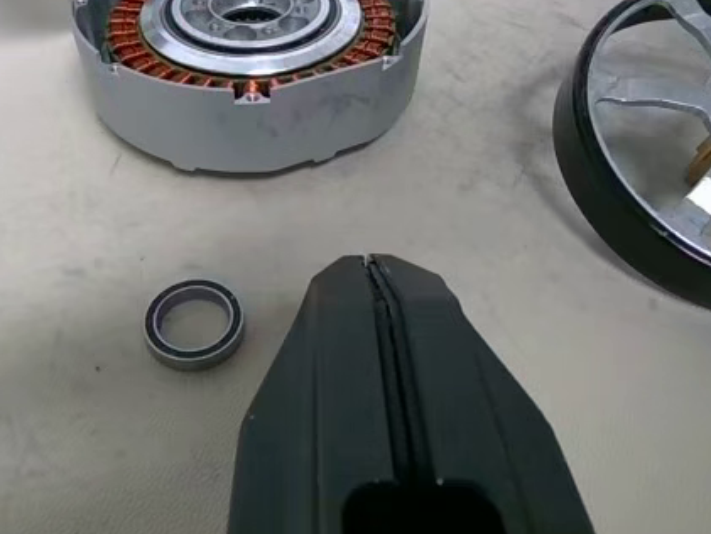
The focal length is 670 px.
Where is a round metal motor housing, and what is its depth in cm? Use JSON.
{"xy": [323, 115], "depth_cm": 15.9}
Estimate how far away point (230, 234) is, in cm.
15.7
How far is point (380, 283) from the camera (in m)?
0.084
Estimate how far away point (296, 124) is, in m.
0.157
